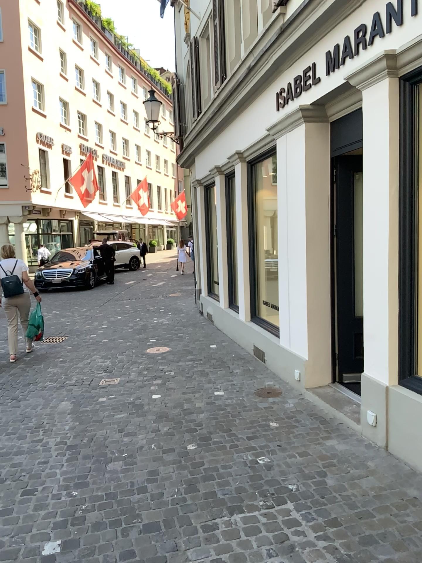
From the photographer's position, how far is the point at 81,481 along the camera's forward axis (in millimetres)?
3107

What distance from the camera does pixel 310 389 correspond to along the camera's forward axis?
4.47 m

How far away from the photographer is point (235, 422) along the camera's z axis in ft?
12.8

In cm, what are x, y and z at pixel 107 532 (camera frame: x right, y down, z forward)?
(-57, 138, 256)

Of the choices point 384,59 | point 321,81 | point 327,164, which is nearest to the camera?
point 384,59

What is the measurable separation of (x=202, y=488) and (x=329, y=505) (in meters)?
0.77

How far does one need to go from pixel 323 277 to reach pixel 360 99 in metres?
1.62

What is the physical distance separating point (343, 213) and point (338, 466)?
236 centimetres

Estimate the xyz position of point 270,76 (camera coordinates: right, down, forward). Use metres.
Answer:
(0.61, -2.10, 4.86)

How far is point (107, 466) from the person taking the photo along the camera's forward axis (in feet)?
10.8

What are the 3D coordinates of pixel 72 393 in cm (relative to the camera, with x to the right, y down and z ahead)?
(-146, 119, 492)

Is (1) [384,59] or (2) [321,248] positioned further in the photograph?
(2) [321,248]

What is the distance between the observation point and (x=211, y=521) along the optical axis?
258 centimetres

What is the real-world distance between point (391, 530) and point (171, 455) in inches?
61.1

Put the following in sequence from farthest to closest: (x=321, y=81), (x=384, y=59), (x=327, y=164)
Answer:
(x=327, y=164), (x=321, y=81), (x=384, y=59)

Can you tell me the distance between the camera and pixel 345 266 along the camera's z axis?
4.51 meters

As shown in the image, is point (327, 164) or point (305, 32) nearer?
point (305, 32)

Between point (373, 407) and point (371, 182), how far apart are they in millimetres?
1602

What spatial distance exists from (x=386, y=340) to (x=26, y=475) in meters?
2.65

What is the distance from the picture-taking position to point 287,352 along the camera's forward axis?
486cm

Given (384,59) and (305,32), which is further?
(305,32)

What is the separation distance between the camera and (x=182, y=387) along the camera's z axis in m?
4.87

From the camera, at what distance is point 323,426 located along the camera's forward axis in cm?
371
